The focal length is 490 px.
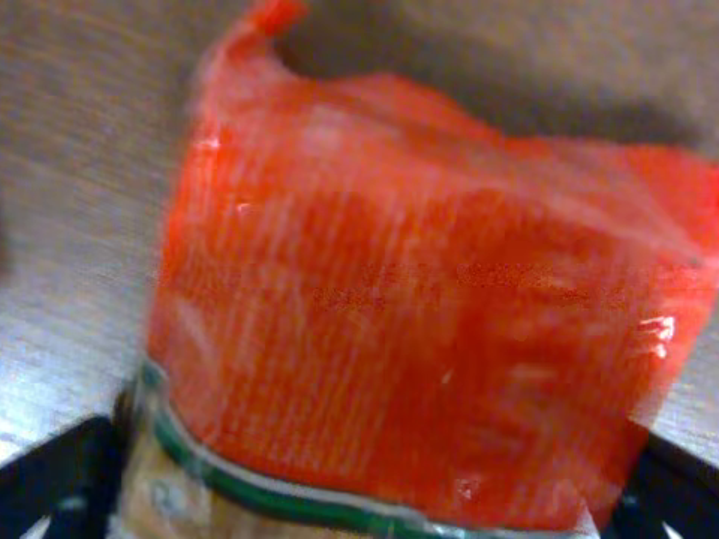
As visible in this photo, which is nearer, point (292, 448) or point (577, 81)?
point (292, 448)

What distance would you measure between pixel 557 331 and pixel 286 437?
0.040 metres

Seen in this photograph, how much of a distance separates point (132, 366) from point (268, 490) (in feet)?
0.160

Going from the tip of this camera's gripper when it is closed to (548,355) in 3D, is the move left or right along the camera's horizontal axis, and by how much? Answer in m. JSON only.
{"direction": "right", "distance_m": 0.027}

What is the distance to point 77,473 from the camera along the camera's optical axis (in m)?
0.080

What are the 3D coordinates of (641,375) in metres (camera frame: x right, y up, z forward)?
(0.041, -0.015, 0.070)

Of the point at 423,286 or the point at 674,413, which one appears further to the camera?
the point at 674,413

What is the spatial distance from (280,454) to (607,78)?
8.9 cm

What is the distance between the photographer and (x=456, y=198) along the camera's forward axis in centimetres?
6.5

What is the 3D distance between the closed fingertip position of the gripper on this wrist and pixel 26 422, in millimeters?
70

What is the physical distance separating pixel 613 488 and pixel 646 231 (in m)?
0.039

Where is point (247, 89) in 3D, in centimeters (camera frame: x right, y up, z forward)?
(-1.6, 2.5, 6.8)

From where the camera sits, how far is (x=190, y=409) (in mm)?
67

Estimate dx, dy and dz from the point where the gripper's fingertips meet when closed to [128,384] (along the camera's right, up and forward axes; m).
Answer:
(-0.048, 0.010, 0.005)

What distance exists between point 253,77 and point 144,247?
4.5 centimetres

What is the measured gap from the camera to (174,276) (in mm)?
69

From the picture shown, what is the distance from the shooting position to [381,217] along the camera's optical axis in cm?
6.5

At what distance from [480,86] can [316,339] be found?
0.194 feet

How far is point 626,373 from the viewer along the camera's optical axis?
6.9cm

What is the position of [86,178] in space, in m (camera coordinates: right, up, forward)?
(-0.053, 0.018, 0.094)

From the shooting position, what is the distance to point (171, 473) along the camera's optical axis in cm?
6.8

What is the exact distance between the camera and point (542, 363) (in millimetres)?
68

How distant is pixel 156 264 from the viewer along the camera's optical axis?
0.097 meters

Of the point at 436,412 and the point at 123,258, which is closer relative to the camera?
the point at 436,412
